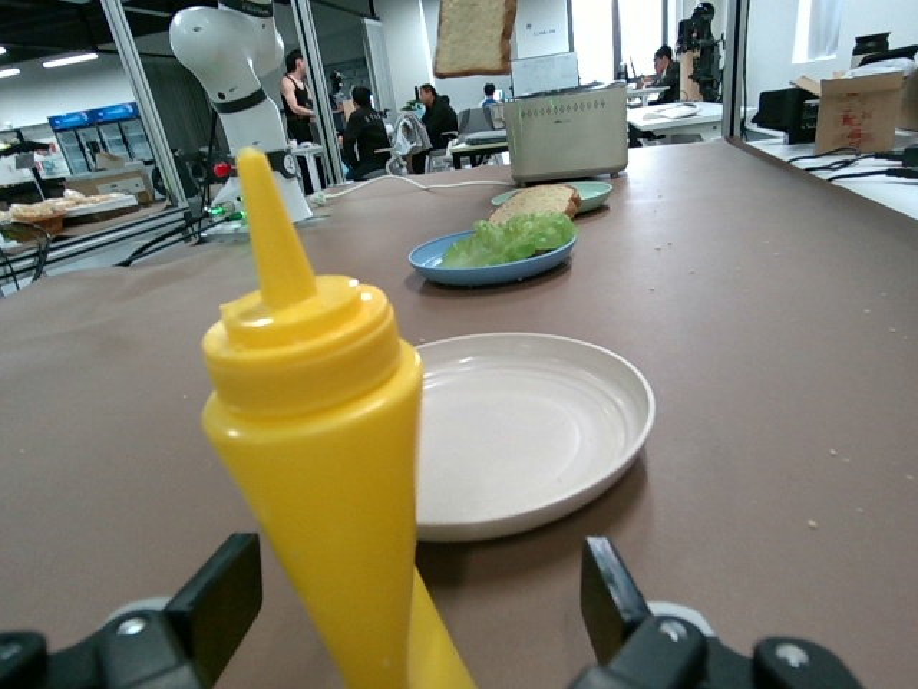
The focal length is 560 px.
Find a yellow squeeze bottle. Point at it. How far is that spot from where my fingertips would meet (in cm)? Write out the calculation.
Where the fingertips would meet: pixel (426, 549), depth ≈ 16.4 cm
Yellow squeeze bottle: pixel (313, 405), depth ≈ 9.9 cm
Forward = object depth − fingertip depth = 9.9 − 16.4 = -6.5 cm
Right of the fingertips ≈ -1.6 cm
Down from the fingertips ≈ -4.9 cm
Distance = √(forward² + right² + down²) = √((-6.5)² + (-1.6)² + (-4.9)²) = 8.3 cm
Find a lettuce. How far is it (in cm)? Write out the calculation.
Location: (495, 244)
Edge pixels: (448, 248), (576, 230)
Size in pixels = √((576 − 448)² + (248 − 230)²) = 129 px
Real size ≈ 14.5 cm
Distance from the camera = focal length × real size ÷ size in pixels = 560 × 14.5 ÷ 129 = 62.9 cm
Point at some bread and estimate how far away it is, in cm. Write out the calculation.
Location: (547, 197)
Edge pixels: (501, 205), (580, 199)
Size in pixels = √((580 − 501)² + (205 − 199)²) = 79 px
Real size ≈ 10.3 cm
Distance from the camera = focal length × real size ÷ size in pixels = 560 × 10.3 ÷ 79 = 73.0 cm
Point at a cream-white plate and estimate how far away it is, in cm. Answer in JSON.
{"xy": [537, 419], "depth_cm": 32.7}
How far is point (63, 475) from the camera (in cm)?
35.3
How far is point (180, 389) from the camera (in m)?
0.456
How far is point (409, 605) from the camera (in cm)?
13.7
